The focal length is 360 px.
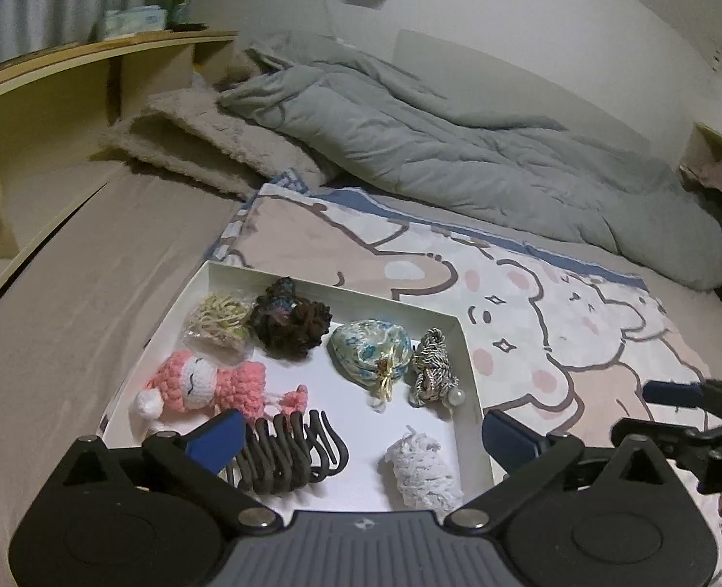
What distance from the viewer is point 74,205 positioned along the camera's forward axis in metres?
0.50

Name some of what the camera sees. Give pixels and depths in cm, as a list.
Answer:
- white tray [466, 356]: 38.9 cm

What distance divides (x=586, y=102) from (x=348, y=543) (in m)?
1.58

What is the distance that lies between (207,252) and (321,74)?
1.563 feet

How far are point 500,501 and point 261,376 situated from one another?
0.875ft

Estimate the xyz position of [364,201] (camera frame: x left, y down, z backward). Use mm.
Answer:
(-6, -173, -666)

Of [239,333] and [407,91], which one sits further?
[407,91]

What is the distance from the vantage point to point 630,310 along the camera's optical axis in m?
0.64

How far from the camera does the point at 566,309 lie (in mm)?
588

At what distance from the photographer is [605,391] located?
17.43 inches

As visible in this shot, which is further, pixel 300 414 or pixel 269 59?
pixel 269 59

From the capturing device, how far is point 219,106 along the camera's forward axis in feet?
2.03

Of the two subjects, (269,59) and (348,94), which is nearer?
(269,59)

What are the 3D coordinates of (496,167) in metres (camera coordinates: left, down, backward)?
(-0.345, -0.329, -0.847)

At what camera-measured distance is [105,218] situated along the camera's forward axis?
1.684 ft

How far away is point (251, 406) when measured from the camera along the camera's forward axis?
28.0 cm

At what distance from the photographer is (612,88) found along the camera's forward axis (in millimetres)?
1021

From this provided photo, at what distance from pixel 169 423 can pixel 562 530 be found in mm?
321
